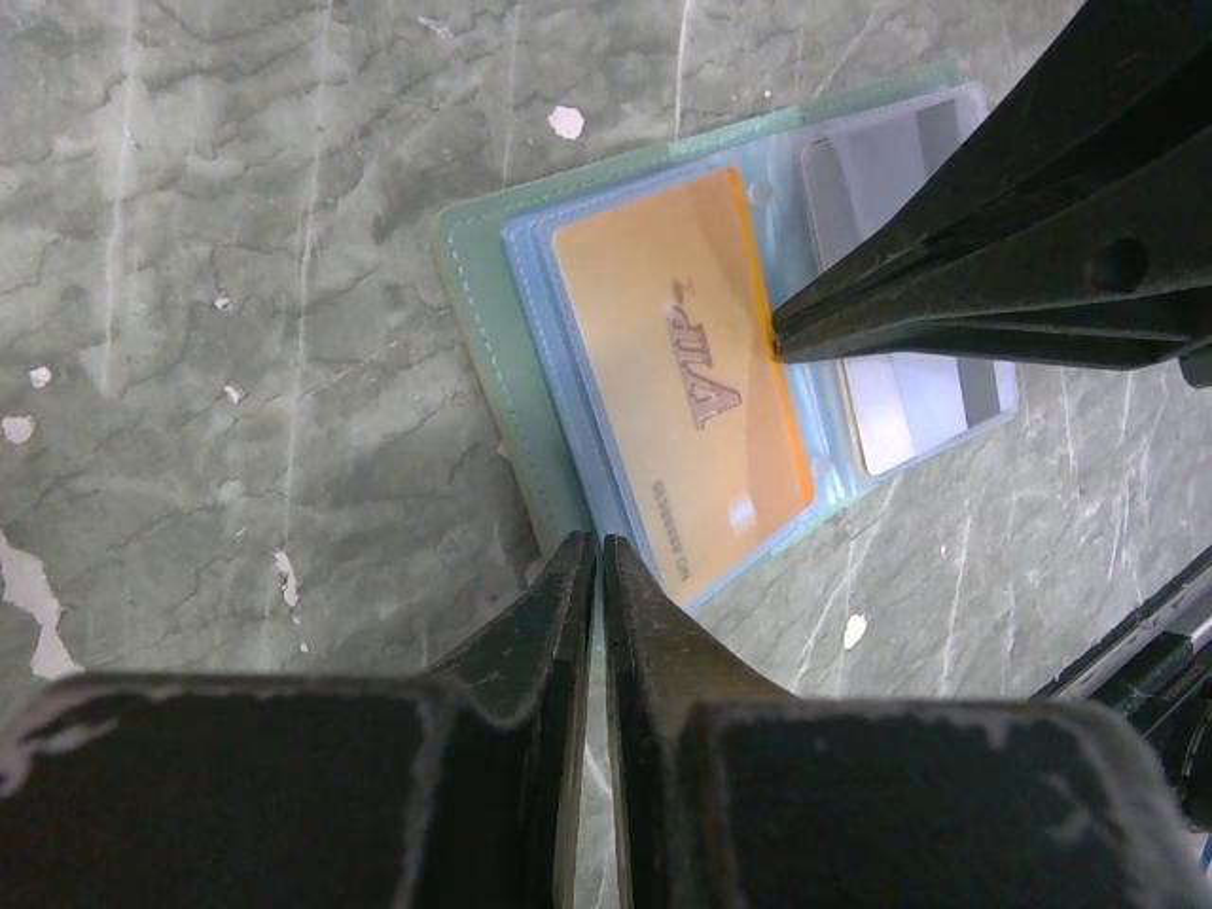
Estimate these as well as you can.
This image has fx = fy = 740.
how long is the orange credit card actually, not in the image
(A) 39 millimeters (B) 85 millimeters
(B) 85 millimeters

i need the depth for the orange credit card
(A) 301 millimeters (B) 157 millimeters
(B) 157 millimeters

